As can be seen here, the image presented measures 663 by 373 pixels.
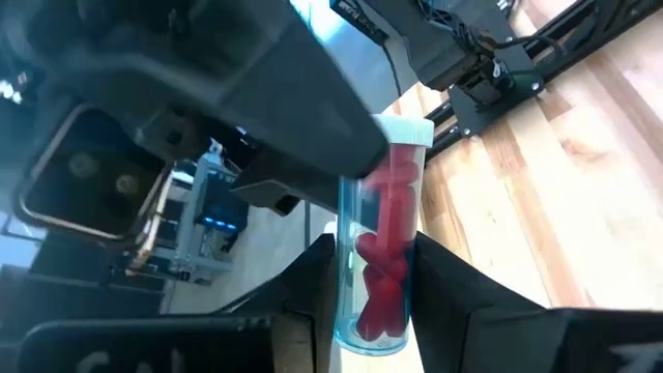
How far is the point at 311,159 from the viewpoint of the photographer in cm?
7.4

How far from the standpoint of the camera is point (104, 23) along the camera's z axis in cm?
7.9

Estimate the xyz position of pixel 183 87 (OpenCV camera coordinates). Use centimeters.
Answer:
(-3.6, -2.4, 7.9)

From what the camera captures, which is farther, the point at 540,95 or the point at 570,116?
the point at 540,95

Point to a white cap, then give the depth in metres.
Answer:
(408, 132), 0.084 metres

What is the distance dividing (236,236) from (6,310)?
1.90 m

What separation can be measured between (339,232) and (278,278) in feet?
0.09

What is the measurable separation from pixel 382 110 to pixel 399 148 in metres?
2.19

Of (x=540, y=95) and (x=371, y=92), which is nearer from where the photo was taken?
(x=540, y=95)

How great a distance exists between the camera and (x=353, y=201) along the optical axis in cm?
8.8

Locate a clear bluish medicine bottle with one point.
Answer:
[378, 244]

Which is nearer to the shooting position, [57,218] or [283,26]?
[283,26]

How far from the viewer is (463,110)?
527mm

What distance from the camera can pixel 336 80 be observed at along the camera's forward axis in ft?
0.25

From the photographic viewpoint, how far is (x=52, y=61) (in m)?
0.08

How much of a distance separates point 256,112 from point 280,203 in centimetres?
11.5

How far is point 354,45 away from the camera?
2827mm

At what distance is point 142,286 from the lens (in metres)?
3.26

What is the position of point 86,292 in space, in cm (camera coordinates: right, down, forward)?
(-221.0, 91.5, 295.1)
